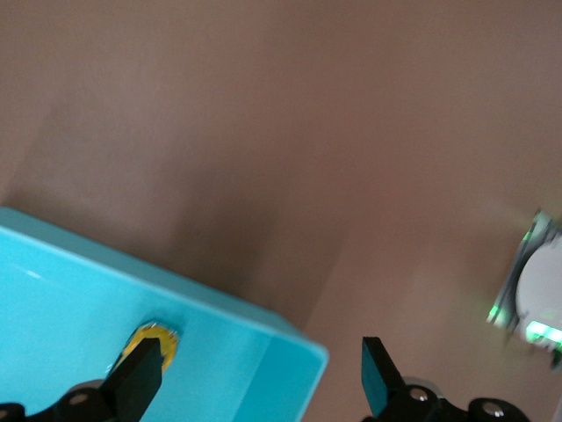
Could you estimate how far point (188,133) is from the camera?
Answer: 344 mm
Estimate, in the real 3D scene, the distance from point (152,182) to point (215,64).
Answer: 136 mm
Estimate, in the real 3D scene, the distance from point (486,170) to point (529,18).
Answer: 231 mm
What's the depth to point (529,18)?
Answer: 495 mm
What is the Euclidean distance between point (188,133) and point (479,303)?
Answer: 484 mm
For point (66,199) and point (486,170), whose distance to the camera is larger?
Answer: Point (486,170)
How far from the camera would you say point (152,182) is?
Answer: 336 mm
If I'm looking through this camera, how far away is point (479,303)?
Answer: 517 mm
